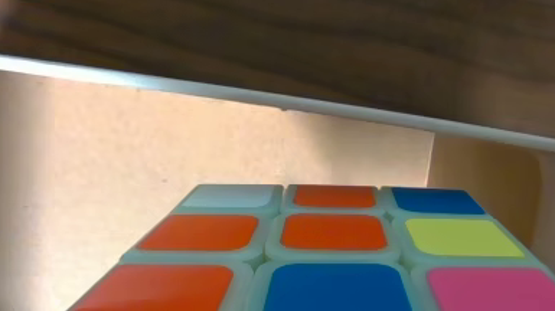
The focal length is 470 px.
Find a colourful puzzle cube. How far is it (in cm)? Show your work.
Position in the image: (310, 236)
Opposite edges: (268, 237), (392, 237)
Apparent span = 392 - 268 = 124 px
Actual span: about 2.1 cm
Distance = focal length * actual span / apparent span = 470 * 2.1 / 124 = 8.0 cm
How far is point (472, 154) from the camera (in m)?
0.148
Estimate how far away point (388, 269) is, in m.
0.069
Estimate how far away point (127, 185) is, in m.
0.187
